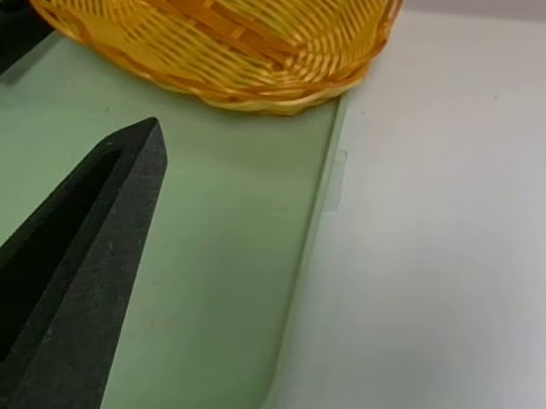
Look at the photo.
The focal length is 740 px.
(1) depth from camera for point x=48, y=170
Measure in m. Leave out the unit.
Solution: 0.359
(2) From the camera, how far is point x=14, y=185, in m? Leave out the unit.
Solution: 0.359
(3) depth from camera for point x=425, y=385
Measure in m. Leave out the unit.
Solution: 0.284
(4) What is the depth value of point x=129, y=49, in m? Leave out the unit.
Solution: 0.349
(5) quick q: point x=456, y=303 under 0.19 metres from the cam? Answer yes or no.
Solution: no
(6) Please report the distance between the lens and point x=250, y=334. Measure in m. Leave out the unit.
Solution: 0.306
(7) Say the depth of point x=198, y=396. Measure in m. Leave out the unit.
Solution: 0.300
